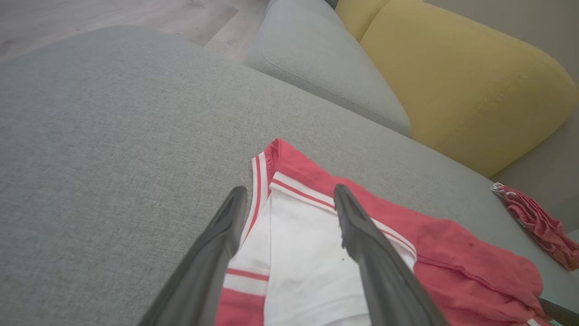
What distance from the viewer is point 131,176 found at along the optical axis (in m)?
0.173

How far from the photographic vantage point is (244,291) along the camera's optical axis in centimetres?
14.6

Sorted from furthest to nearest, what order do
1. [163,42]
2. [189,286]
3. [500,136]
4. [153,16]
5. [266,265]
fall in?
[153,16] → [500,136] → [163,42] → [266,265] → [189,286]

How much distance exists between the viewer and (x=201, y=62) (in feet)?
1.110

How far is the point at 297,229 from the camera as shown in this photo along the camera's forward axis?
0.625ft

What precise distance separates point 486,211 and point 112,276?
0.537 m

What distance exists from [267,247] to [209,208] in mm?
58

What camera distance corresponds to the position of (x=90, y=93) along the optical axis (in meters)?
0.211

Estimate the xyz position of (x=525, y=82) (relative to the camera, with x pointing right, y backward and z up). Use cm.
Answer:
(60.5, -52.9, 23.1)

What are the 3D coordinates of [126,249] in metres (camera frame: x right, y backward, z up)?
(-0.108, -0.144, -0.051)

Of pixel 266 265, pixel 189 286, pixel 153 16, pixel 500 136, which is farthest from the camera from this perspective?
pixel 153 16

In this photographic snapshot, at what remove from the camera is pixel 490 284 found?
0.239 m

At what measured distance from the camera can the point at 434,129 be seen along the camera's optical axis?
695mm

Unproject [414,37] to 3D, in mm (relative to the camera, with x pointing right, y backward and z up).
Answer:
(542, -934, 587)

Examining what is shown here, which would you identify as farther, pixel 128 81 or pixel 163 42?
pixel 163 42

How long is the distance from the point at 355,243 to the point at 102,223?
0.542ft

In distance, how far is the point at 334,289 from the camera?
0.545 feet

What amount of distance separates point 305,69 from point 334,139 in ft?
1.175

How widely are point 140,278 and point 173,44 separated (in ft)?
1.173

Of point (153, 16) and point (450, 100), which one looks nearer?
point (450, 100)

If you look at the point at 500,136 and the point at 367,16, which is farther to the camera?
the point at 367,16

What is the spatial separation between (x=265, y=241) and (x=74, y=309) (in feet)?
0.394

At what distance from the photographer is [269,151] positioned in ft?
0.758
